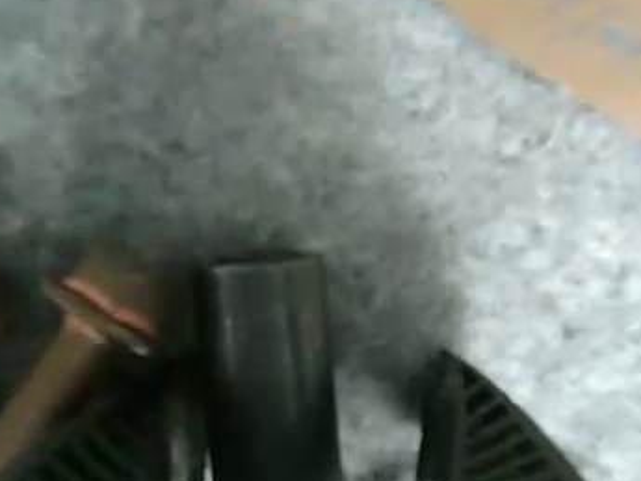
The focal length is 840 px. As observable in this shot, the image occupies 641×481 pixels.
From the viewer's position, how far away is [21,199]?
118 millimetres

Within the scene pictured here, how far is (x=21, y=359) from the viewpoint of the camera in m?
0.12

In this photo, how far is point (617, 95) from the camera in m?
0.11

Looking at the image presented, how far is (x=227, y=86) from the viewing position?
0.392 feet

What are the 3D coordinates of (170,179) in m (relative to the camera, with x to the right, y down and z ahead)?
(-0.022, -0.009, 0.120)

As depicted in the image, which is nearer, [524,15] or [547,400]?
[524,15]

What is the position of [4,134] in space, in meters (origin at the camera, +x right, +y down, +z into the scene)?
(-0.045, -0.015, 0.117)

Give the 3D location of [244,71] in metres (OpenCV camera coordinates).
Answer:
(-0.011, -0.024, 0.119)

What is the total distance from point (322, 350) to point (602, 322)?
4.3 centimetres

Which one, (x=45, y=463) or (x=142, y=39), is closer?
(x=45, y=463)

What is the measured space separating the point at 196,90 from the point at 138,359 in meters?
0.04

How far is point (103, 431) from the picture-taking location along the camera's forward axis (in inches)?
4.08

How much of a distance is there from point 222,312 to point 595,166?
58mm

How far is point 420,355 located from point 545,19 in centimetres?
5.0

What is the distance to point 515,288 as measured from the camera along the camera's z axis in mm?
125

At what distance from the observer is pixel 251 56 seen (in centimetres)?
11.9

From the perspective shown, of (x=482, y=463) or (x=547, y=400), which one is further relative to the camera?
(x=547, y=400)

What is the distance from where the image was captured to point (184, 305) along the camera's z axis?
12.1 centimetres

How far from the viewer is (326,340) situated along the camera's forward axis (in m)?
0.11

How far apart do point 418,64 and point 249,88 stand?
2.5 centimetres
